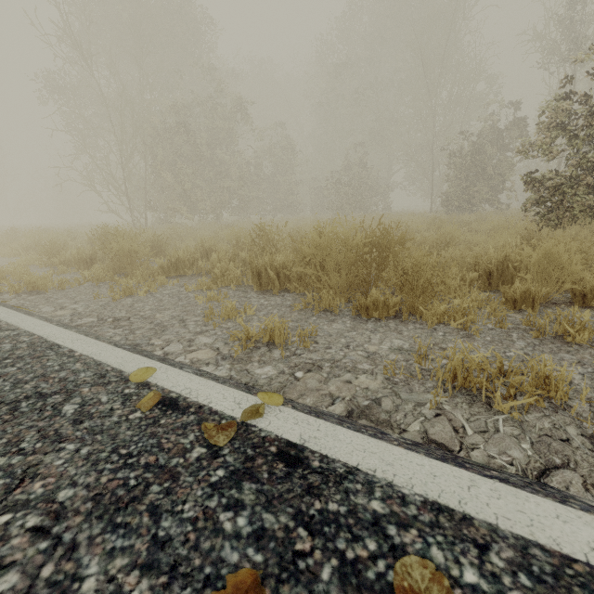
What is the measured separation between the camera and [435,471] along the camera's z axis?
0.89 m

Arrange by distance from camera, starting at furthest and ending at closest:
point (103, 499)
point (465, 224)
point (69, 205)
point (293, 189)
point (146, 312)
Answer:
point (69, 205), point (293, 189), point (465, 224), point (146, 312), point (103, 499)

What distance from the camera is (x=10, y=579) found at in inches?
24.4

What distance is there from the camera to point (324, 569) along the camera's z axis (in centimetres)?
63

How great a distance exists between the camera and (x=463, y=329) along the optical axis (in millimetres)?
2244

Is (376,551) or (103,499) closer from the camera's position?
(376,551)

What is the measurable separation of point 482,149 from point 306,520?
1723 centimetres

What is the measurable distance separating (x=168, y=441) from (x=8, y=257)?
9.85 meters

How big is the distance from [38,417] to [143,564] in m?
0.85

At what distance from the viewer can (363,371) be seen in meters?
1.73

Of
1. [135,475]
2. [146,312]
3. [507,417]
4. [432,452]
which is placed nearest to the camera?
[135,475]

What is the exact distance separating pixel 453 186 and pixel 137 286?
15357 millimetres

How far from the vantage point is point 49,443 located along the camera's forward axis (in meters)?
1.01

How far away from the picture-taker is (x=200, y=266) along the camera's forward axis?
15.6 ft

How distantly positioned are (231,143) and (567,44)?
14.9 meters

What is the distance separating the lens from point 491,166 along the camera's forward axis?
521 inches

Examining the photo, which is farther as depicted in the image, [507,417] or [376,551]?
[507,417]

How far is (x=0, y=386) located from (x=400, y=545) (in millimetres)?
1763

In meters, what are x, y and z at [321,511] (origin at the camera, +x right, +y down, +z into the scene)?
(0.06, 0.55, 0.76)

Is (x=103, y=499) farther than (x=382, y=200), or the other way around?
(x=382, y=200)

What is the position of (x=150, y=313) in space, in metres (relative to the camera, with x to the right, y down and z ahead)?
(-1.44, 0.16, 2.92)

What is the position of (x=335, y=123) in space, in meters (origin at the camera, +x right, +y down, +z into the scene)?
(3.09, -13.89, 23.83)

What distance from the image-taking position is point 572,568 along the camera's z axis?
63 centimetres
